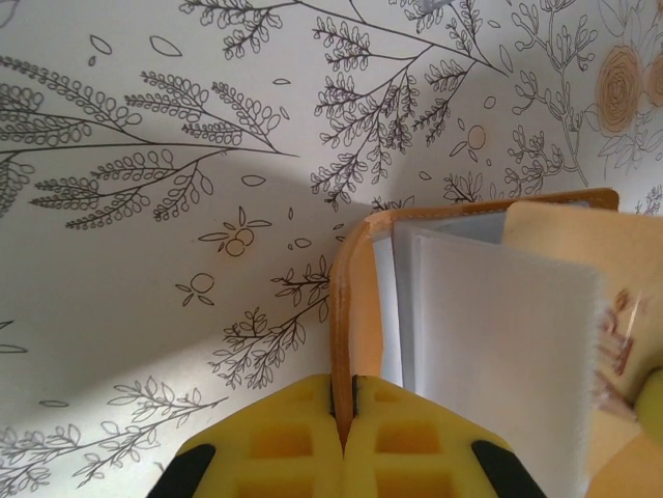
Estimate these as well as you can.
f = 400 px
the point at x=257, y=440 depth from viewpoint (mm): 70
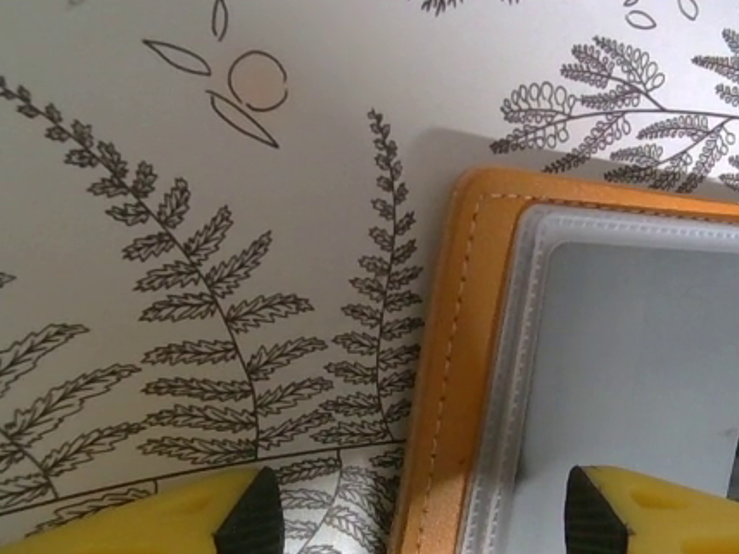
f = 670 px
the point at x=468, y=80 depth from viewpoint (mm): 93
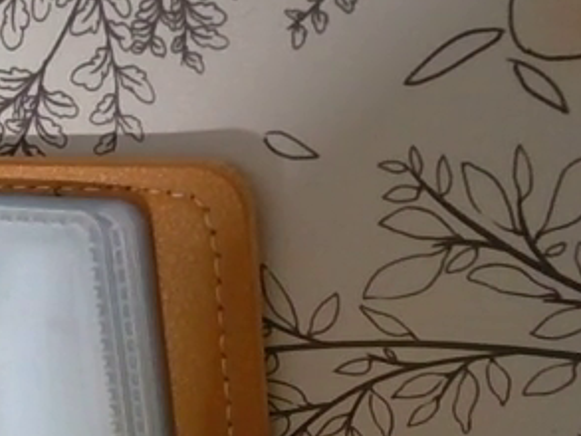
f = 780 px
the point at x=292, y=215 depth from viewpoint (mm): 82
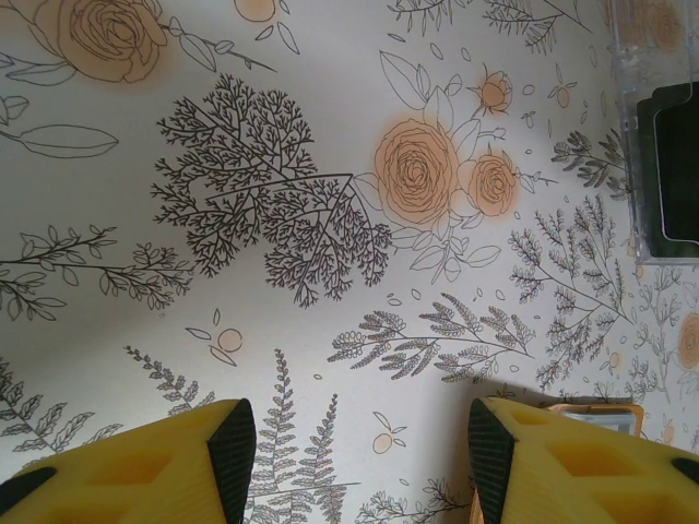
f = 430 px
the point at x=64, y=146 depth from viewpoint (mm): 106
